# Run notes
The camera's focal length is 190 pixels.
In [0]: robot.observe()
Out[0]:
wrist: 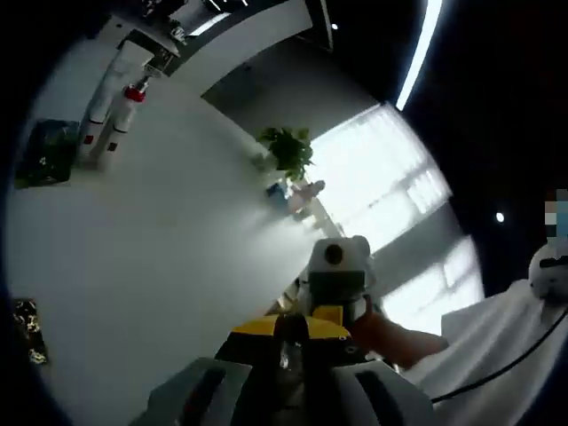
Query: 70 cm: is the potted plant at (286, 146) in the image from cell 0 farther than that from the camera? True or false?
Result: True.
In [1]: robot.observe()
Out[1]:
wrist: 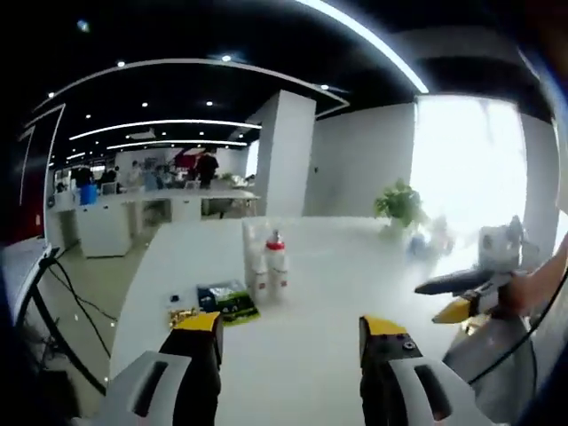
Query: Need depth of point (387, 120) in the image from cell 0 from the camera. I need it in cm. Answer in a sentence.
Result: From the lens, point (387, 120) in the image from cell 0 is about 201 cm away.
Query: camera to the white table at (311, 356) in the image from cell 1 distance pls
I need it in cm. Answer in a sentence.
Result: The white table at (311, 356) in the image from cell 1 appears at a camera distance of 26 cm.
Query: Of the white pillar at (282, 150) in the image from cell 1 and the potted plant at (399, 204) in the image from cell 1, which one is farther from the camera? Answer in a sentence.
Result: From the camera's viewpoint, the farther of the potted plant at (399, 204) in the image from cell 1 and the white pillar at (282, 150) in the image from cell 1 is the white pillar.
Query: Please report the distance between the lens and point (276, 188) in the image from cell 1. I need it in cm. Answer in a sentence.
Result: Looking through the camera, point (276, 188) in the image from cell 1 is about 274 cm away.
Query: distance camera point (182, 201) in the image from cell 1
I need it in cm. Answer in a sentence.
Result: The depth at point (182, 201) in the image from cell 1 is 198 cm.
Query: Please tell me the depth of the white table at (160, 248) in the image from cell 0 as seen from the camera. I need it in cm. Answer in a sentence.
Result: The depth of the white table at (160, 248) in the image from cell 0 is 23 cm.
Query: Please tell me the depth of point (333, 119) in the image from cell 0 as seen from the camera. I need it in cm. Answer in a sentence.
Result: The depth of point (333, 119) in the image from cell 0 is 216 cm.
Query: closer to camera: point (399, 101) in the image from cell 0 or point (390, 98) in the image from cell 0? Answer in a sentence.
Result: When point (399, 101) in the image from cell 0 and point (390, 98) in the image from cell 0 are compared by distance to the camera, the closer is point (399, 101) in the image from cell 0.
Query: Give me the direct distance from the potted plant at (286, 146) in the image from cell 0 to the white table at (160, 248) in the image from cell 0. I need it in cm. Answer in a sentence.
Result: The white table at (160, 248) in the image from cell 0 lies at a distance from the potted plant at (286, 146) in the image from cell 0 of about 96 cm.
